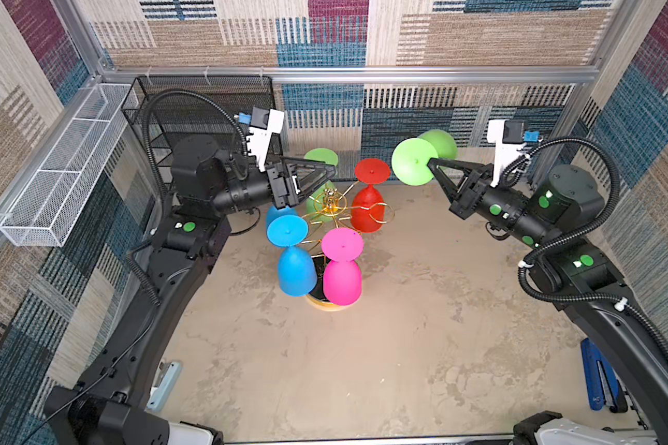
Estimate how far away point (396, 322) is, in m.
0.951
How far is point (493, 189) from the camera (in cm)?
55.1
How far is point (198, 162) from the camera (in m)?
0.492
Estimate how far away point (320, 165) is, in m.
0.576
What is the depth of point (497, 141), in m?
0.535
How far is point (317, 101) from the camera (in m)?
1.045
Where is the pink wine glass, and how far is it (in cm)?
(342, 283), 77.3 cm
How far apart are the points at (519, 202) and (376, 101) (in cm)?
60.7
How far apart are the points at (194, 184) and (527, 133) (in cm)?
43.9
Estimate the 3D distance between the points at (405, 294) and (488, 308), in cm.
20.0
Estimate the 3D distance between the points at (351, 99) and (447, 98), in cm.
25.5
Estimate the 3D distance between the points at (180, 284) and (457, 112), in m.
0.890
